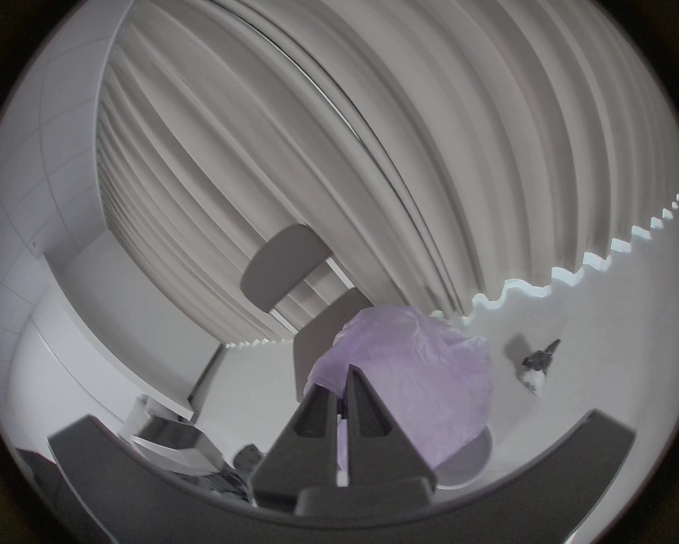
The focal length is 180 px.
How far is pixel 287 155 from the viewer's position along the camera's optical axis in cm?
60.4

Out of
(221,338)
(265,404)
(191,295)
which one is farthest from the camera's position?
(221,338)

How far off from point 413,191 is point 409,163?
0.272 ft

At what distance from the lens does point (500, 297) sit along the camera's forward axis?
68.3 cm

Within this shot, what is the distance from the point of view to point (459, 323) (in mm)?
793

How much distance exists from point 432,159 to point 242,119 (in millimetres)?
682

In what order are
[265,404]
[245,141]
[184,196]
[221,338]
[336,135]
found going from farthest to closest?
[221,338] → [265,404] → [184,196] → [245,141] → [336,135]

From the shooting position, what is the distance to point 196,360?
2266mm

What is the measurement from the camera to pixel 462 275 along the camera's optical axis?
0.647 m

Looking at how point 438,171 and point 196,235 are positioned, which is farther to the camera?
point 196,235

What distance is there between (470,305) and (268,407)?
1.505 meters

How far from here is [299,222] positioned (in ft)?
2.352

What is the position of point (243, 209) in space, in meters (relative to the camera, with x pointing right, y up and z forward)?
(-0.443, 0.293, 0.763)

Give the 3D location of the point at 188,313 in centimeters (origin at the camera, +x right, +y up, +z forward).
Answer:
(-225.0, -60.8, 221.9)

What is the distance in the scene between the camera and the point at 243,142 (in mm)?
542

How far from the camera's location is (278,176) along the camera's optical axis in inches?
24.39

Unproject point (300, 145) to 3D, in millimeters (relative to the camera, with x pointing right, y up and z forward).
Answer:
(-118, 396, 494)

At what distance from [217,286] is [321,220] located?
3.944 ft

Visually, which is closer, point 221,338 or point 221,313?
point 221,313

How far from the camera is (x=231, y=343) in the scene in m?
2.443

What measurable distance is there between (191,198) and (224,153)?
37.0 cm

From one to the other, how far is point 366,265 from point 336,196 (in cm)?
36.4
